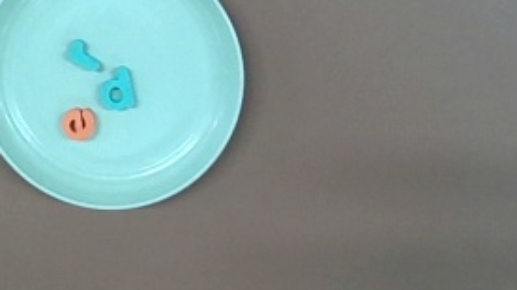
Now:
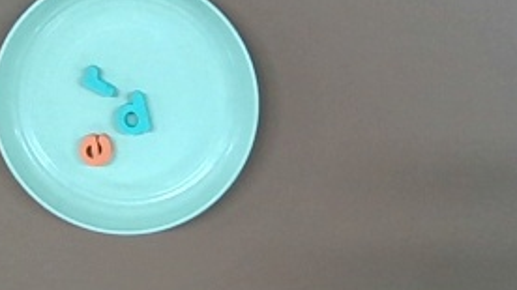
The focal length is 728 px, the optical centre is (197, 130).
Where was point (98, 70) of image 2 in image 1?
[84, 44]
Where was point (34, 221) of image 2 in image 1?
[15, 195]
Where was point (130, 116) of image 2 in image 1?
[114, 92]
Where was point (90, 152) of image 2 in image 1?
[74, 126]
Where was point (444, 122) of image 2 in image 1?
[424, 106]
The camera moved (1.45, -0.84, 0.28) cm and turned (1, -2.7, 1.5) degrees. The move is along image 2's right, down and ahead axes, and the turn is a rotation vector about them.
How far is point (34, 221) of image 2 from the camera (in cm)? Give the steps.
In image 1: (15, 195)
Lens distortion: small
With the camera's turn undone = (15, 195) rotated by (-1, 2.7, -1.5) degrees = (53, 211)
Shift in x = 53 - 34 = 19 px
Pixels from centre = 53 - 197 = -144 px
Depth = (focal length · move right - pixels from centre · move ahead) / shift = (728 · 1.45 - (-144) · 0.28) / 19 = (1055.6 - (-40.32)) / 19 = 1095.92 / 19 = 57.7 cm
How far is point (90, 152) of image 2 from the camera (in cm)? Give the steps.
In image 1: (74, 126)
Lens distortion: small
With the camera's turn undone = (74, 126) rotated by (-1, 2.7, -1.5) degrees = (109, 141)
Shift in x = 109 - 90 = 19 px
Pixels from centre = 109 - 197 = -88 px
Depth = (focal length · move right - pixels from centre · move ahead) / shift = (728 · 1.45 - (-88) · 0.28) / 19 = (1055.6 - (-24.64)) / 19 = 1080.24 / 19 = 56.9 cm
